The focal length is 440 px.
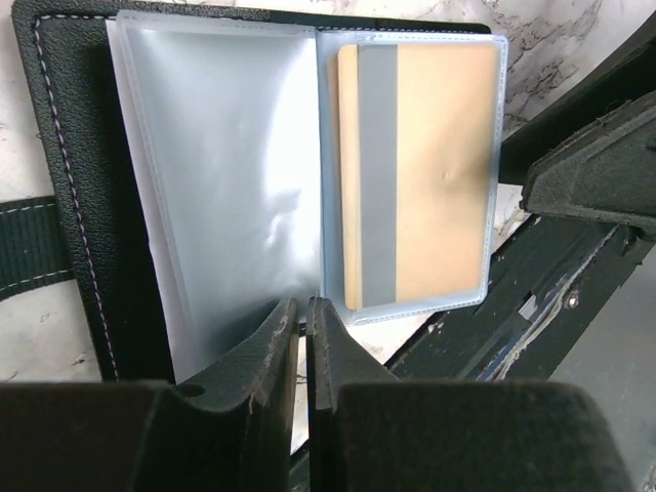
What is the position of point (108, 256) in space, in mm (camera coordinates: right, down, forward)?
(-56, 3, 112)

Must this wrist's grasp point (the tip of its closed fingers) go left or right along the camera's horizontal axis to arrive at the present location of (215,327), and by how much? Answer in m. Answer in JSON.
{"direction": "left", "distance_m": 0.025}

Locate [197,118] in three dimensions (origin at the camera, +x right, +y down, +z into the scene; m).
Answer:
(-0.032, -0.031, 0.107)

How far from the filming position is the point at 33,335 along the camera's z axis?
109mm

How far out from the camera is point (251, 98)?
0.12 metres

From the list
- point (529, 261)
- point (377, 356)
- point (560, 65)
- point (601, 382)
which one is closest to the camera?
point (377, 356)

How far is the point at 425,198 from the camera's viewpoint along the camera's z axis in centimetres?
15.7

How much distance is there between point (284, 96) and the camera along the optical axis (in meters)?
0.12

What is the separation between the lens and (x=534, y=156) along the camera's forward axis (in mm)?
159

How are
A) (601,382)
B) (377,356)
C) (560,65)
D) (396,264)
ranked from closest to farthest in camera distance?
1. (396,264)
2. (377,356)
3. (560,65)
4. (601,382)

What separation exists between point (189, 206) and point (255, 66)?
0.130 feet

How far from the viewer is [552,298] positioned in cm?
27.4

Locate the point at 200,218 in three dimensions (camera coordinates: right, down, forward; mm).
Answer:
(-33, -7, 116)

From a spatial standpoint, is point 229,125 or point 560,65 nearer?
point 229,125

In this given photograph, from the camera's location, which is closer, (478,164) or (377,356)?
(478,164)

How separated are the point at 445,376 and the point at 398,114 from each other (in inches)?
5.62

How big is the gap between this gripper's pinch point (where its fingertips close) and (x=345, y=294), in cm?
1.6

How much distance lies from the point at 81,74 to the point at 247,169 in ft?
0.14

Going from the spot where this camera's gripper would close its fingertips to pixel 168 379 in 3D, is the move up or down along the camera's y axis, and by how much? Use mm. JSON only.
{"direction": "down", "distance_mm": 19}

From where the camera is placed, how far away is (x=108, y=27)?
0.311 feet

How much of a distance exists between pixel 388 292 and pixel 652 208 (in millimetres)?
86

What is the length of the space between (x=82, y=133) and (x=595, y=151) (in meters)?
0.14

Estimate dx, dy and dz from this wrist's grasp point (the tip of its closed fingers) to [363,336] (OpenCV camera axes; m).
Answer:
(0.022, 0.017, 0.033)

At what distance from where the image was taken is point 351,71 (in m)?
0.13

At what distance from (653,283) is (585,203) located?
1.070 ft

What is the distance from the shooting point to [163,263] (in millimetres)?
114

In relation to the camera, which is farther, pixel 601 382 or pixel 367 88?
pixel 601 382
